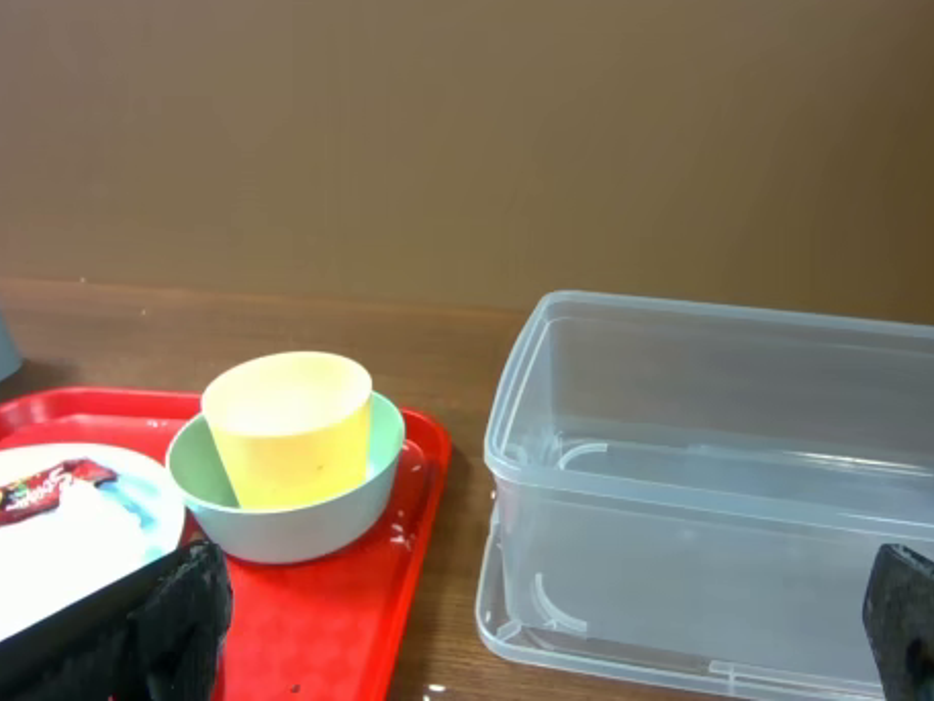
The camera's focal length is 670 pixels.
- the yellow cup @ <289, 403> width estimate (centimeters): 7
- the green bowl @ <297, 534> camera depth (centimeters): 31
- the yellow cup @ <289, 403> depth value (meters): 0.32
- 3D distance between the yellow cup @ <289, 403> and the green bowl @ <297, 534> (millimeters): 61
